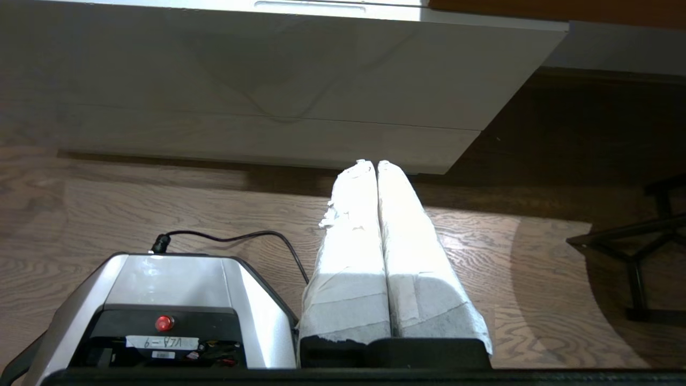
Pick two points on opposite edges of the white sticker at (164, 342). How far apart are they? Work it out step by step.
Physical size ≈ 12.7 cm
Endpoints: (126, 341), (197, 344)
Size in the image = √((197 − 126)² + (344 − 341)²) = 71 px
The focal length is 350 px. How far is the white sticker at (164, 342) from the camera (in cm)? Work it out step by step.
Distance from the camera = focal length × physical size ÷ size in the image = 350 × 12.7 ÷ 71 = 62.6 cm
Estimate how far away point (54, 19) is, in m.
0.408
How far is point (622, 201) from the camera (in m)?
0.928
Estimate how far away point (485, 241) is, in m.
0.890
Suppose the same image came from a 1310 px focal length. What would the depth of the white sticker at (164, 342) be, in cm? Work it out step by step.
Distance from the camera = focal length × physical size ÷ size in the image = 1310 × 12.7 ÷ 71 = 234.3 cm
